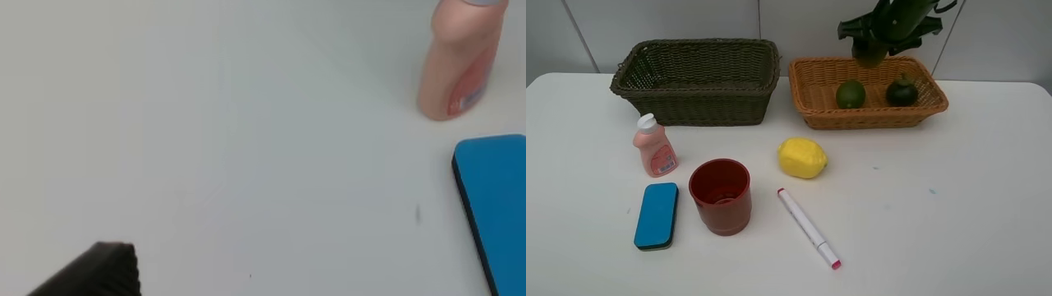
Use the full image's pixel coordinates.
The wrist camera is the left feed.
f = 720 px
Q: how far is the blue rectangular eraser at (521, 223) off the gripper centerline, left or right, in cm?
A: Right 9.5 cm.
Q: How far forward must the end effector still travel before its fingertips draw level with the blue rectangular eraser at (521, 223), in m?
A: 0.249 m.
